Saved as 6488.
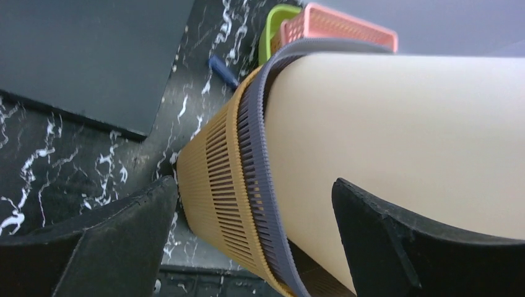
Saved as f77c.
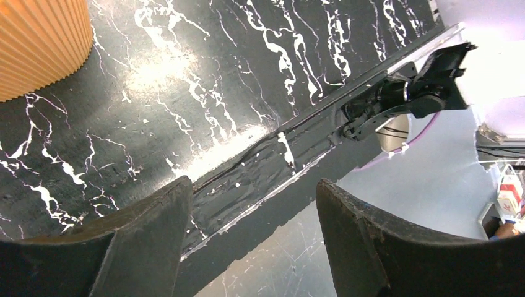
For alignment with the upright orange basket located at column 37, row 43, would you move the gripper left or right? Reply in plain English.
I'm going with left.
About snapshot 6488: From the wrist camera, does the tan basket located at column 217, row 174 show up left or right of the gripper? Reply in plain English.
Easy: left.
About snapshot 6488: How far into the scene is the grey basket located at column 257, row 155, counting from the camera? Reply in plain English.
Somewhere near 8 in.
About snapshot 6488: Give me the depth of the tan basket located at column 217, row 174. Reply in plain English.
Maybe 11 in.
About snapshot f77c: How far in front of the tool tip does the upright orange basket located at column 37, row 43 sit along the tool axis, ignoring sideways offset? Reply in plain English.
3 in.
